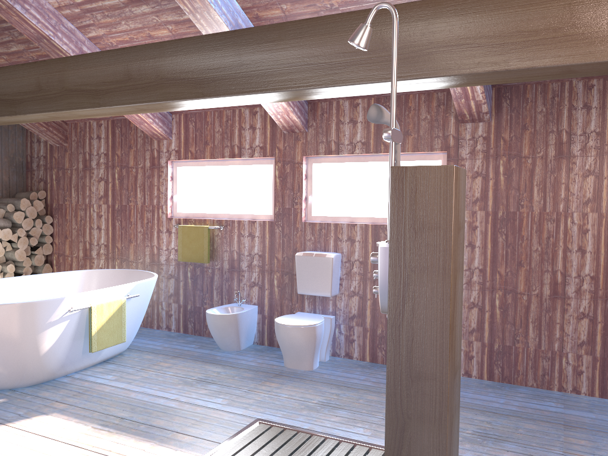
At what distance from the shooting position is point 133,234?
5.61m

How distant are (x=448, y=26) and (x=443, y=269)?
134 centimetres

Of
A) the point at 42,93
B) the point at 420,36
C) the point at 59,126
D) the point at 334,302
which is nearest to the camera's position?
the point at 420,36

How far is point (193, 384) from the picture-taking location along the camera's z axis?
3828mm

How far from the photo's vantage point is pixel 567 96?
12.1 feet

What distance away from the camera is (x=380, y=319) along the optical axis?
4376mm

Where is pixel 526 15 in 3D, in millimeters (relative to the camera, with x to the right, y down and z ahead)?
(1061, -1010, 2505)

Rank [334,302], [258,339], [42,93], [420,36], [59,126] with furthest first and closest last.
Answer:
[59,126]
[258,339]
[334,302]
[42,93]
[420,36]

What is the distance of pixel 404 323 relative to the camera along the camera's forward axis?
2138 millimetres

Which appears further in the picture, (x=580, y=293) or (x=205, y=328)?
(x=205, y=328)

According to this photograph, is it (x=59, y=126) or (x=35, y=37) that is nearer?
(x=35, y=37)

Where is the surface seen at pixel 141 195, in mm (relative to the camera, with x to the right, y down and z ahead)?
(-1708, -347, 5537)

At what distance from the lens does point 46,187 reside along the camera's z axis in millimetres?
6211

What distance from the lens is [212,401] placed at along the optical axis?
3.51 metres

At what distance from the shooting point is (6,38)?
15.2 feet

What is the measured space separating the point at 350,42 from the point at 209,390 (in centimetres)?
255

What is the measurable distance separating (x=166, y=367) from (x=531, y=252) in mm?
2938

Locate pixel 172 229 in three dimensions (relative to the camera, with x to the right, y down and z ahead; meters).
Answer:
(-1.34, 0.02, 5.36)

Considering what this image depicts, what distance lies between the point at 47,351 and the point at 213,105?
206 cm

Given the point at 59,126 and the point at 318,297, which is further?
the point at 59,126

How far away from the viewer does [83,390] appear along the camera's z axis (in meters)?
3.67

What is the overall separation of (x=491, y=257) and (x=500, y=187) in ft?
1.74

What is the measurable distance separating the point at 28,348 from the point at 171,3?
2.60m
